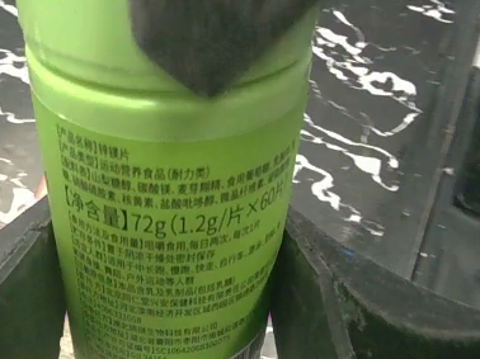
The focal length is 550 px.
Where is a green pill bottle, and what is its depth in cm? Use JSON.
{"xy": [169, 164], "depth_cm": 8.6}
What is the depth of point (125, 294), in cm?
10.4
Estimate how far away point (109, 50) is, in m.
0.076
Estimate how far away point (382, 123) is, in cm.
43.5
